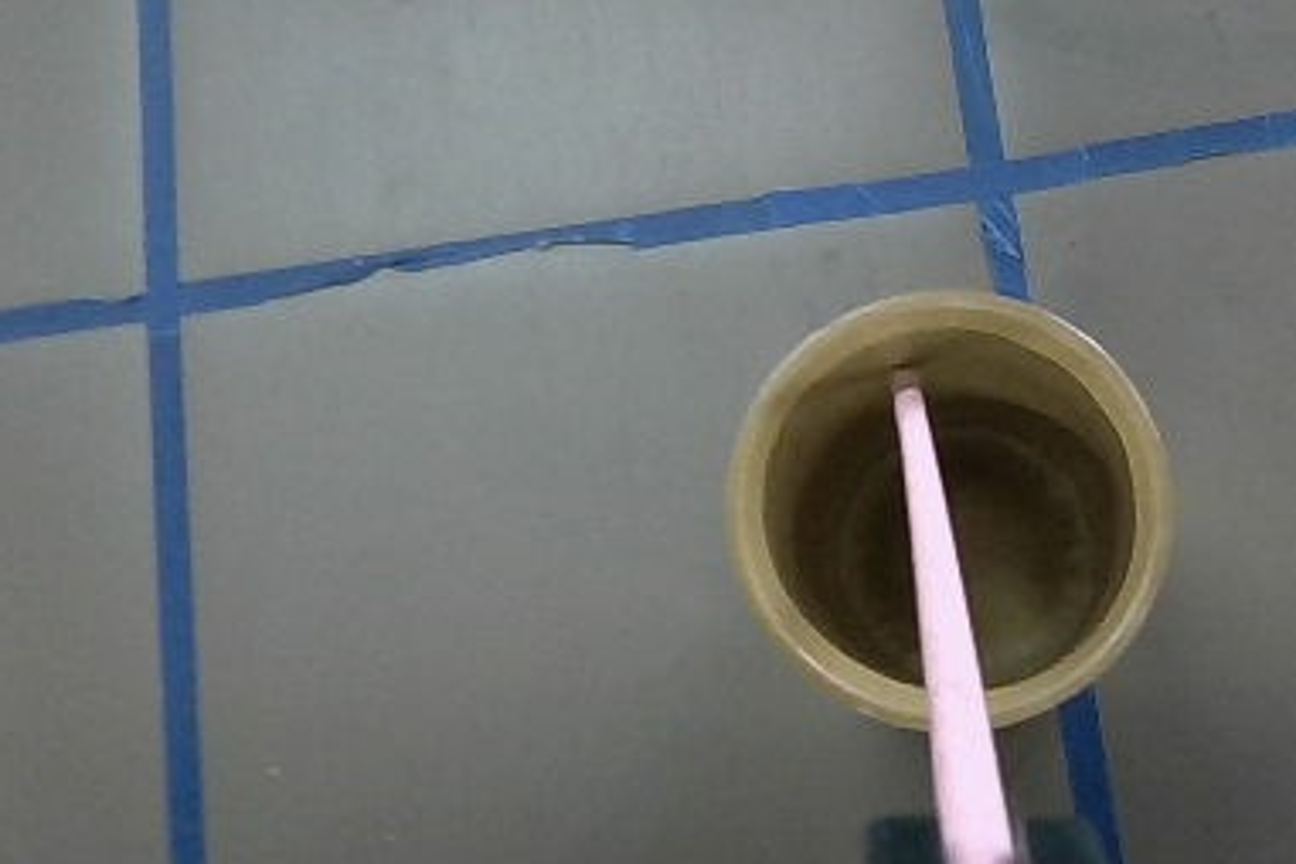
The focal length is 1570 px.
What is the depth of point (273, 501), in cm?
43.8
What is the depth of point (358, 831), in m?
0.416
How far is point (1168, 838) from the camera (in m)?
0.395
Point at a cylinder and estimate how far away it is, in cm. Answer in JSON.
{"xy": [1056, 477], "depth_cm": 39.8}
